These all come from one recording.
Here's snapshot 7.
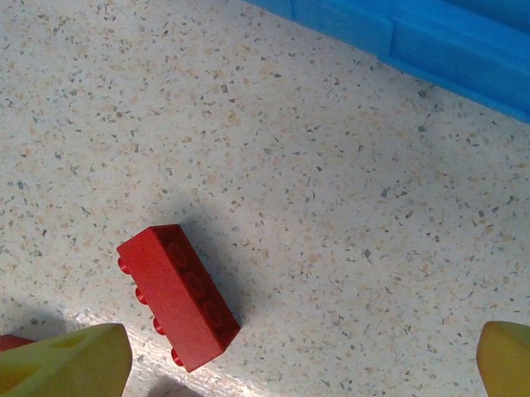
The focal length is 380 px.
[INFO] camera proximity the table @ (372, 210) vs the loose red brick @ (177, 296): the loose red brick
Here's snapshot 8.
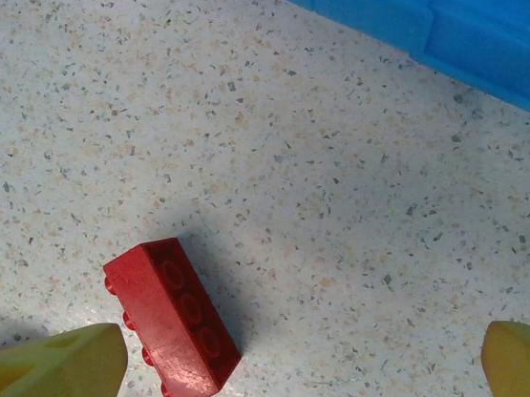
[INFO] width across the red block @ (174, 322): 3.4 centimeters
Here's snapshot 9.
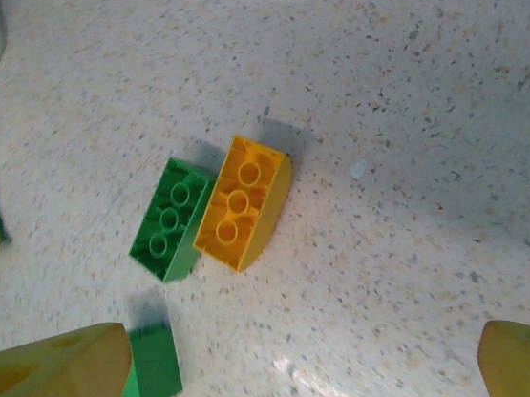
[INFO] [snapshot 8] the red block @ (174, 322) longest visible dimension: 6.3 centimeters
